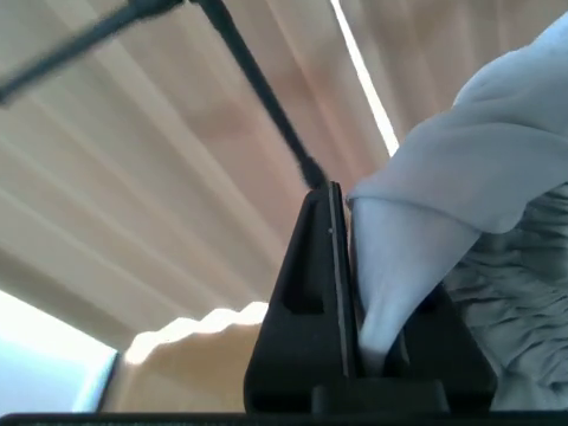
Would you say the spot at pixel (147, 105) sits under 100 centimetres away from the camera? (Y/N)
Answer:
Y
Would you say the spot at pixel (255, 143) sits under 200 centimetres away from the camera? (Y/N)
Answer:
Y
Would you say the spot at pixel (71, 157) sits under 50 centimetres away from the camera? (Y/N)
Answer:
N
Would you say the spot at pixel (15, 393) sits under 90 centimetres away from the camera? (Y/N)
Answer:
N
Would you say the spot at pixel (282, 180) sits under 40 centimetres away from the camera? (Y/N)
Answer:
N
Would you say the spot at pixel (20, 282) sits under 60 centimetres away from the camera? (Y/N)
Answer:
N
